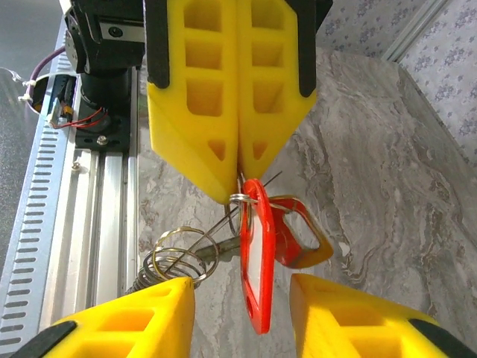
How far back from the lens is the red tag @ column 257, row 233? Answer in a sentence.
The red tag @ column 257, row 233 sits 81 millimetres from the camera.
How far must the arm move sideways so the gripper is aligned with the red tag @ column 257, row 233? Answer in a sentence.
The lateral offset of the red tag @ column 257, row 233 from the gripper fingertips is 4 millimetres to the right.
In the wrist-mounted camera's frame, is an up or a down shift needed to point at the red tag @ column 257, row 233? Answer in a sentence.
Judging by the wrist camera, the tool tip reaches alignment with the red tag @ column 257, row 233 by moving up.
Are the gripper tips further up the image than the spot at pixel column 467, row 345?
Yes.
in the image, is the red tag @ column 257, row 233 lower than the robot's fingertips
No.
